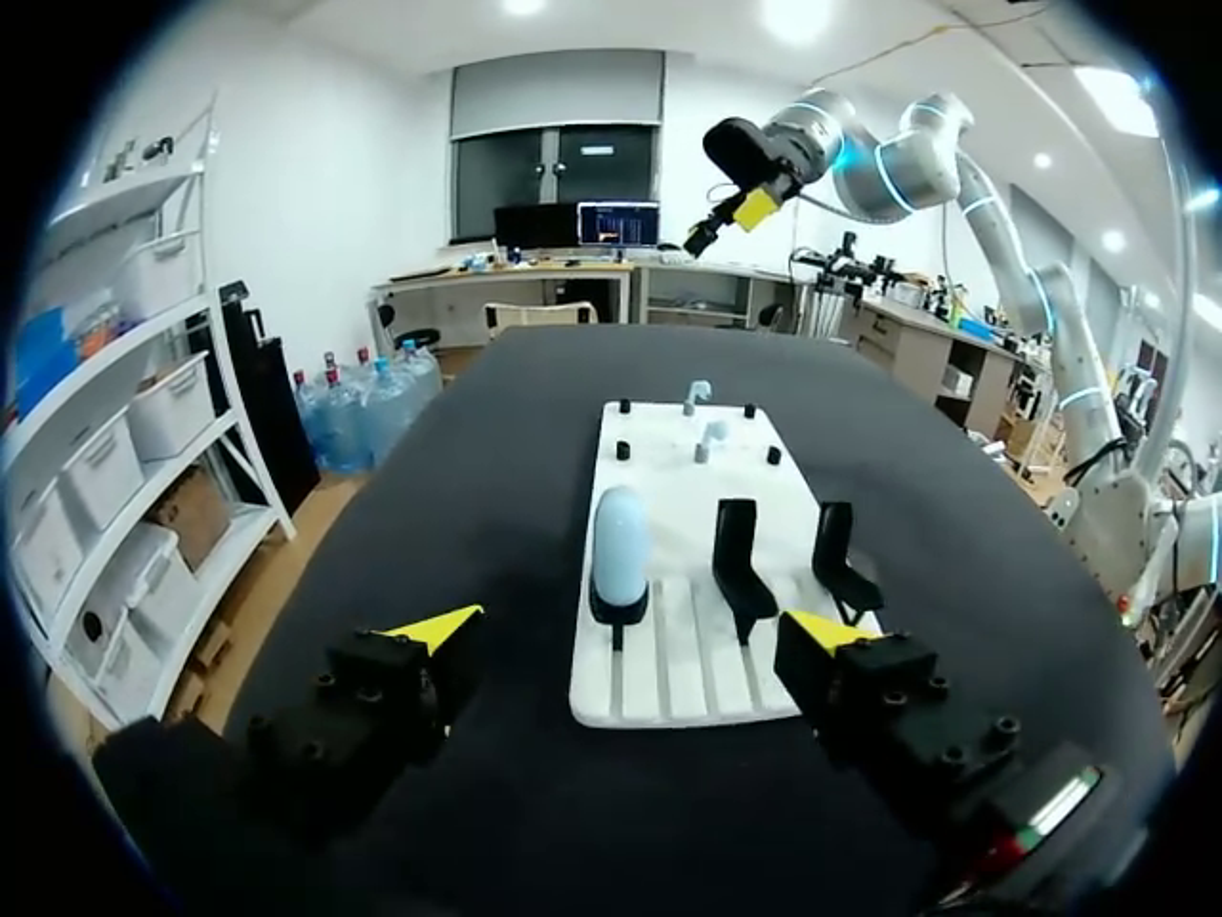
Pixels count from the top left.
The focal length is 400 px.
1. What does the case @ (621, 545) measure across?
2.3 centimetres
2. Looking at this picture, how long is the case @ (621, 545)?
5.1 centimetres
